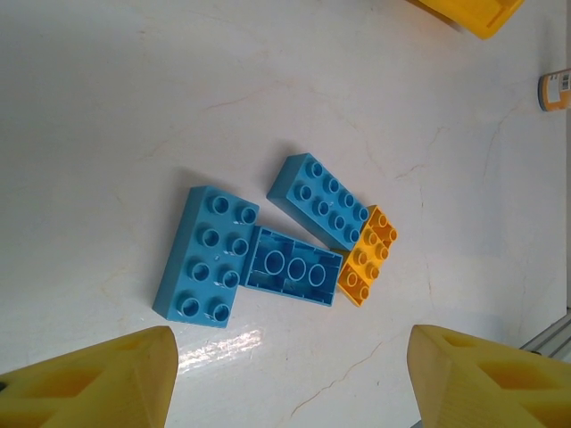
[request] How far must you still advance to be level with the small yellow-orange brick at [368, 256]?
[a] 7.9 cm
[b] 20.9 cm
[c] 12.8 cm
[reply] [c] 12.8 cm
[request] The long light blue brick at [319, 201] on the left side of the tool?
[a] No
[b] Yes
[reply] [a] No
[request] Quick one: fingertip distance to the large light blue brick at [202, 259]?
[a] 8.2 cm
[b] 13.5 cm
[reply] [a] 8.2 cm
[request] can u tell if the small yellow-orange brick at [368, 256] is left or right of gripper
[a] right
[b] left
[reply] [a] right
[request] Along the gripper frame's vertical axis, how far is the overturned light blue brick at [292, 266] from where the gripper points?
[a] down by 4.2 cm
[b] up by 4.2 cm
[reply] [a] down by 4.2 cm
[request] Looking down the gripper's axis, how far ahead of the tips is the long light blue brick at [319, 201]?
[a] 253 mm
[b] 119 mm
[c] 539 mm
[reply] [b] 119 mm
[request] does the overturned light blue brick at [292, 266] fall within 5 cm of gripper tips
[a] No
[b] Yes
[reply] [a] No
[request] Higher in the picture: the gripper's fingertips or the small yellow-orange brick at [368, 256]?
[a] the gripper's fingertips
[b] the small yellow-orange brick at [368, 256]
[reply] [b] the small yellow-orange brick at [368, 256]
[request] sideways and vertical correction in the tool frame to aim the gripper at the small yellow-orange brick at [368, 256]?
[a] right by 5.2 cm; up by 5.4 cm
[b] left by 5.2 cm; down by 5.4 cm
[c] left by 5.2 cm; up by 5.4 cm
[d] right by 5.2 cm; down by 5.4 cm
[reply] [d] right by 5.2 cm; down by 5.4 cm
